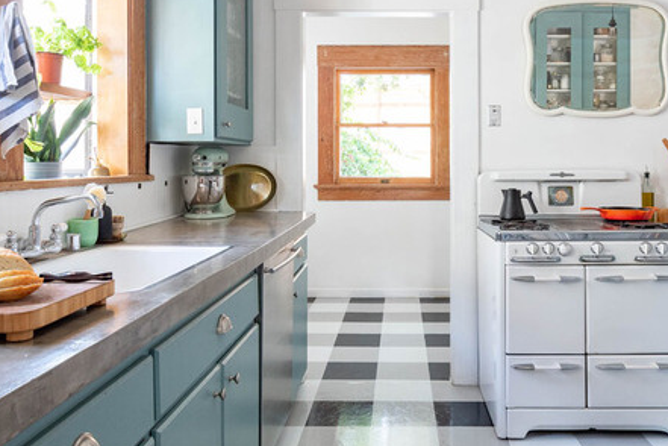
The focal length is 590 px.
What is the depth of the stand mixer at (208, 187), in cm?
273.8
